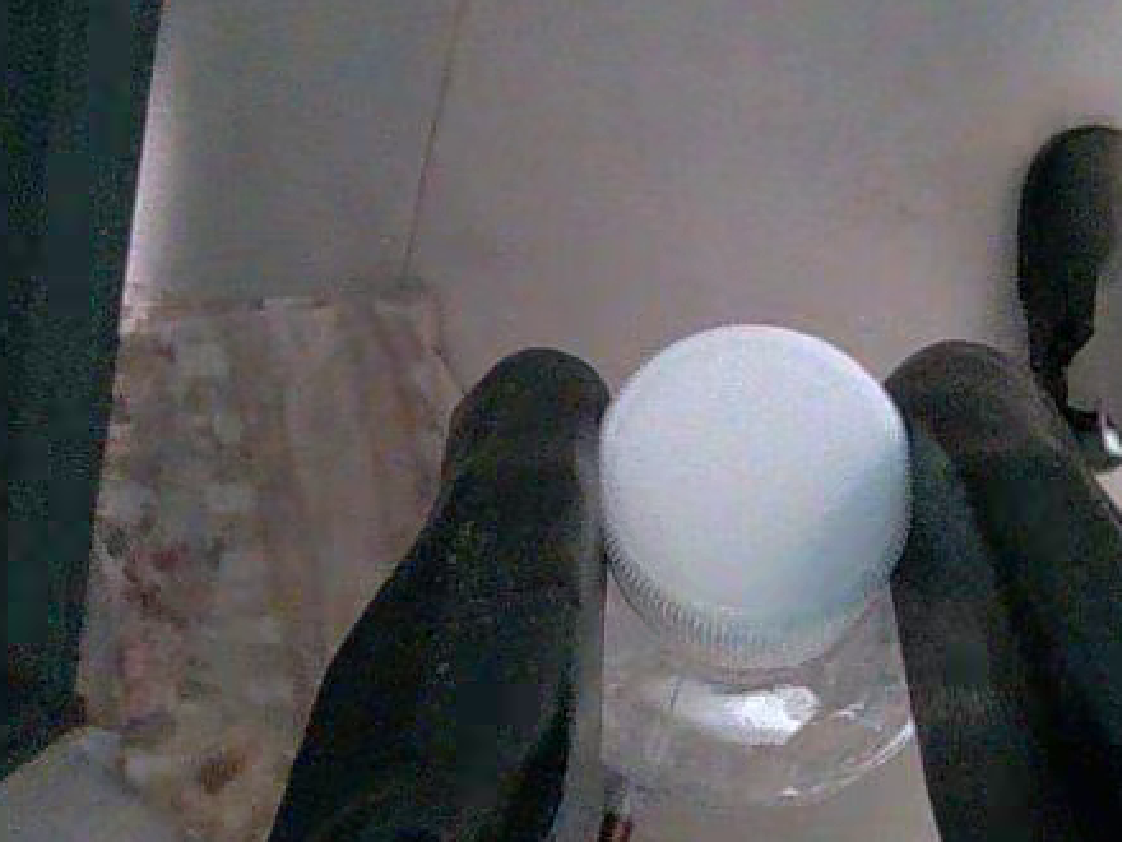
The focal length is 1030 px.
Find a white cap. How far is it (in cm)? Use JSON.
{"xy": [753, 447], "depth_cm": 8.5}
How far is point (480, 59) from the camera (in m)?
0.612
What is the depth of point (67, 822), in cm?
67.1
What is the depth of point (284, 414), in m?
0.650
